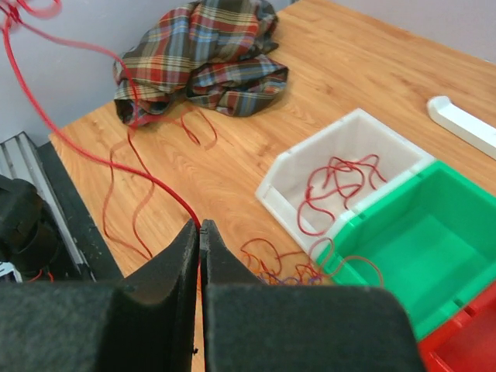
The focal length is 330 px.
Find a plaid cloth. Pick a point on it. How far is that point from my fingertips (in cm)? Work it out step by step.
Where the fingertips would meet: pixel (202, 228), depth ≈ 14.9 cm
Plaid cloth: pixel (197, 60), depth ≈ 56.6 cm
Forward = object depth - fingertip depth = 56.6 - 14.9 = 41.7 cm
Right of the fingertips ≈ -2.5 cm
Down from the fingertips ≈ -23.1 cm
Straight-line distance = √(forward² + right² + down²) = √(41.7² + (-2.5)² + (-23.1)²) = 47.7 cm
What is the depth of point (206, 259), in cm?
9.7
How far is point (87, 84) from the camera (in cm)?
68.6
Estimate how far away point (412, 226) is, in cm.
41.9
